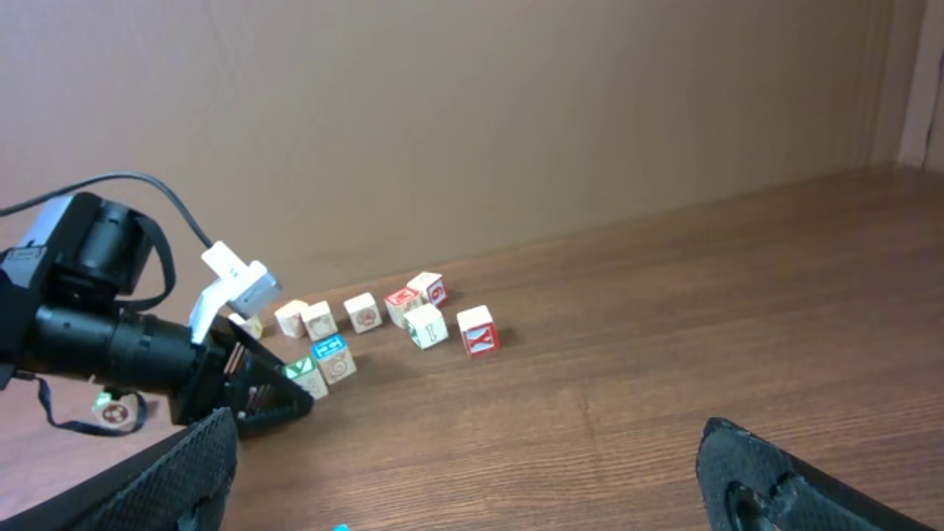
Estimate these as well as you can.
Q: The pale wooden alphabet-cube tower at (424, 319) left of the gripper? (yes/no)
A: yes
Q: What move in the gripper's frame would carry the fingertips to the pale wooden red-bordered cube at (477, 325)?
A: right 7 mm / down 158 mm / forward 298 mm
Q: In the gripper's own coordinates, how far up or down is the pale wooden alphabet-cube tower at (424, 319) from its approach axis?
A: down 170 mm
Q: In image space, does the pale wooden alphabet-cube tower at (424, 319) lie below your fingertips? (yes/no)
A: no
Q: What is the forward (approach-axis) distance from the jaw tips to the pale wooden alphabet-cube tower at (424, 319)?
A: 328 mm
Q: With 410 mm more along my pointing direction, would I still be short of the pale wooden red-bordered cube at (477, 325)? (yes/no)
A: no
